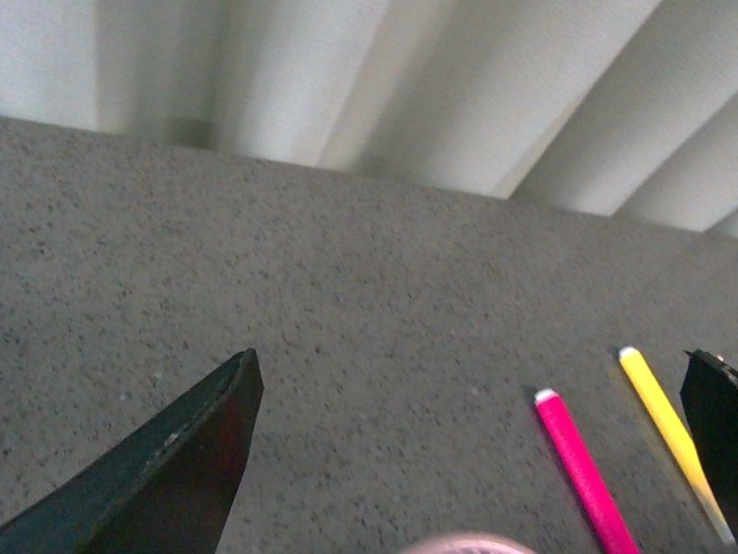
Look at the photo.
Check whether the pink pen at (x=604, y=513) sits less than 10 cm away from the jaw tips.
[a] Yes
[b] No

[b]

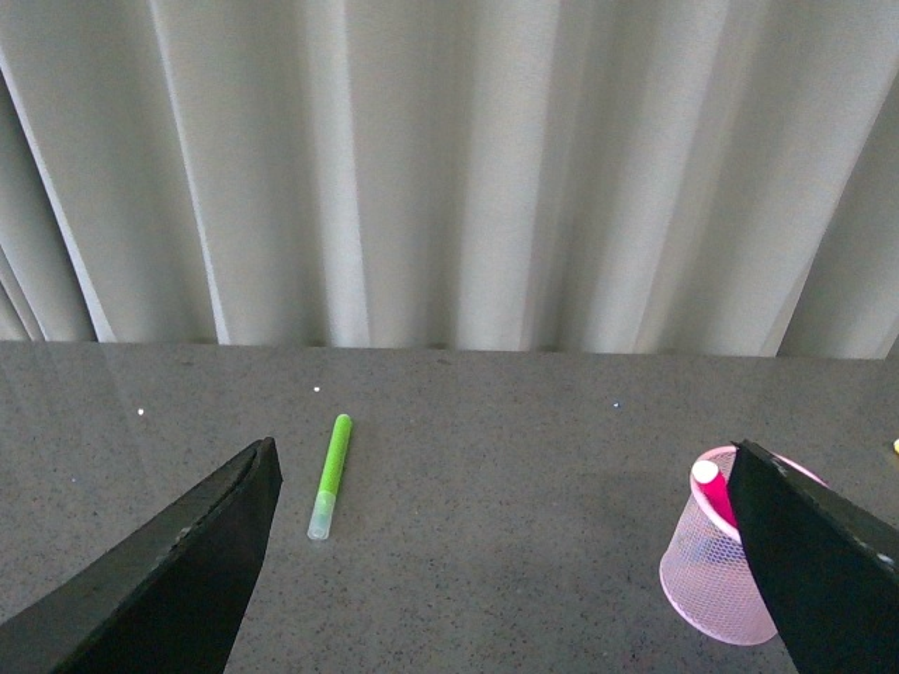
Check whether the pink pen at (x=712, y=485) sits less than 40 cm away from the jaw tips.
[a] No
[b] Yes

[b]

